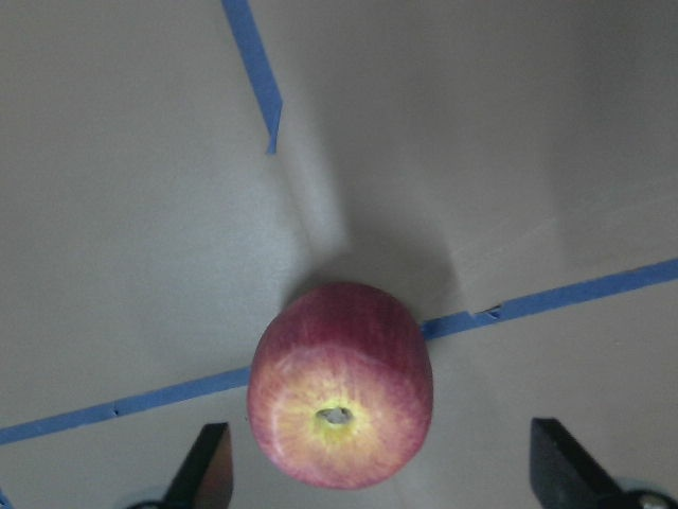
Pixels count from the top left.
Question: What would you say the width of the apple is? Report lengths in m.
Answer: 0.070

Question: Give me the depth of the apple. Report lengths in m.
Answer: 0.176

